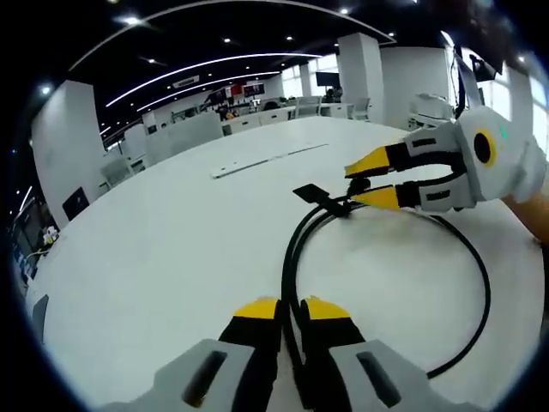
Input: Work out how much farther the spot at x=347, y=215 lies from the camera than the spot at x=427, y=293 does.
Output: 9.9 cm
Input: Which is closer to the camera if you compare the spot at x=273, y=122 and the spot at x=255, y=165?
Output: The spot at x=255, y=165
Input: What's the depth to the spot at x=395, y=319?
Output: 9.7 cm
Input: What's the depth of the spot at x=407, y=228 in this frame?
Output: 16.8 cm
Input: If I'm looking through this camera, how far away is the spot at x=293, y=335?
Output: 10.2 cm
